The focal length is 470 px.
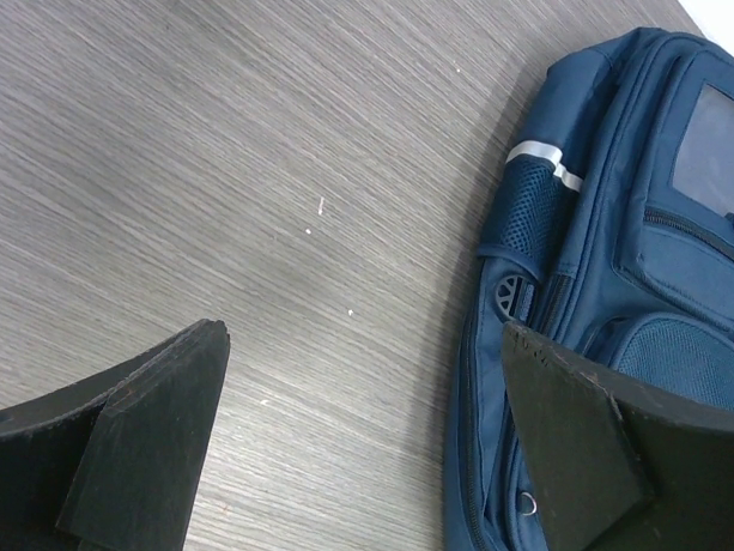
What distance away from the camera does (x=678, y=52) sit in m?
0.30

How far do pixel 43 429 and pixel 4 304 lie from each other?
7.66 inches

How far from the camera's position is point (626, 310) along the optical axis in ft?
0.93

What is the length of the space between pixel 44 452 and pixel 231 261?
200 mm

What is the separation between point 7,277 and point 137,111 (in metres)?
0.10

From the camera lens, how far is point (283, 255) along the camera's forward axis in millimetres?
274

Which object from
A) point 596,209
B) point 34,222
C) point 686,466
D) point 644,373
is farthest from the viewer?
point 596,209

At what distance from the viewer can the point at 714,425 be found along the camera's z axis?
66 millimetres

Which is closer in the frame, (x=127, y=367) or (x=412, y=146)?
(x=127, y=367)

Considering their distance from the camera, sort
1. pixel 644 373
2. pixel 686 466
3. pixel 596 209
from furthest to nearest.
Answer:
pixel 596 209 → pixel 644 373 → pixel 686 466

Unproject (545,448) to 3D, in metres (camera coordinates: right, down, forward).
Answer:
(0.043, 0.042, 0.113)

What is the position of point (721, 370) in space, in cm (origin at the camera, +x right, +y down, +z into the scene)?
(21.2, 5.7, 27.4)

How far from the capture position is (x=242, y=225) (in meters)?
0.26

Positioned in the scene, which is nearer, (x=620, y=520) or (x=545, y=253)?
(x=620, y=520)

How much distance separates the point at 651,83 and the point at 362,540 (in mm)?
345

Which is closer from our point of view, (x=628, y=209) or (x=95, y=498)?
(x=95, y=498)

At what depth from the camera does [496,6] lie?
340 millimetres

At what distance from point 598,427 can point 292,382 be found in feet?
0.69

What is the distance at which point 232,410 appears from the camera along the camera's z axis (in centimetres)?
26.0

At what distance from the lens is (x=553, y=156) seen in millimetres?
294

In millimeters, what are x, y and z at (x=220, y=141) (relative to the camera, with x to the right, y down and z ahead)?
(-80, -74, 260)

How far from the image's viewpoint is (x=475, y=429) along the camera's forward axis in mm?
277

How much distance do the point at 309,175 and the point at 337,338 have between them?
9.9 cm
